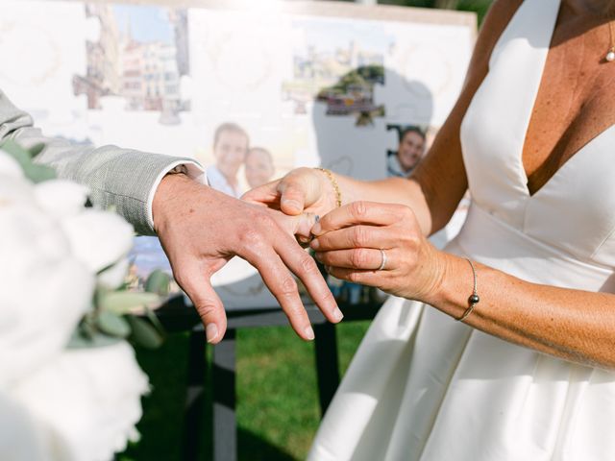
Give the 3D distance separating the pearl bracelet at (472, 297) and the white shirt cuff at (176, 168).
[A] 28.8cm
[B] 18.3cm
A
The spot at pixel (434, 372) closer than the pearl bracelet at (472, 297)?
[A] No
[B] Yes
A
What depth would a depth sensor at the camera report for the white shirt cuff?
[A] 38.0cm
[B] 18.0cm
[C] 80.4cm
C
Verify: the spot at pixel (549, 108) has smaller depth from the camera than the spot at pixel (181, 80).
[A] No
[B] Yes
B
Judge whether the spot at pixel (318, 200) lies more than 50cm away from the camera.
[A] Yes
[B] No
A
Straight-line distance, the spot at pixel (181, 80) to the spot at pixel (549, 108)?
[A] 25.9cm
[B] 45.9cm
B
